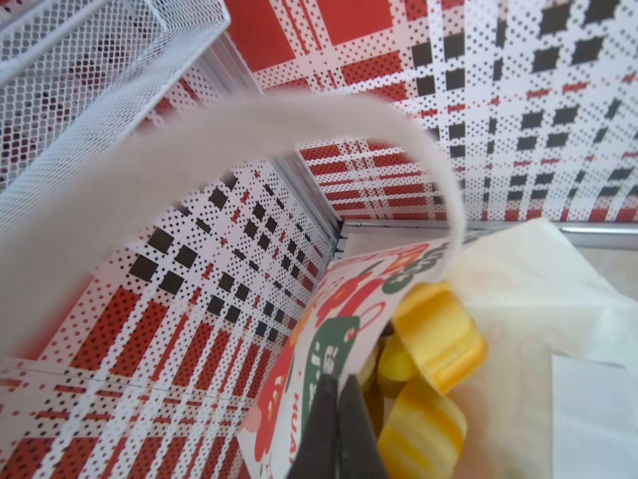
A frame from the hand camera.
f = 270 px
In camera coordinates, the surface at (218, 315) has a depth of 36.9 cm.
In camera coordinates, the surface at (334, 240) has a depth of 57.4 cm.
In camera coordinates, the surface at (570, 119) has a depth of 28.2 cm.
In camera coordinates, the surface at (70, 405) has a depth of 24.3 cm.
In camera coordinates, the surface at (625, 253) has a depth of 32.3 cm.
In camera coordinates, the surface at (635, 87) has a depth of 23.9 cm.
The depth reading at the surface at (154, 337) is 30.0 cm.
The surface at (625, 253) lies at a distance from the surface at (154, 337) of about 58.0 cm.
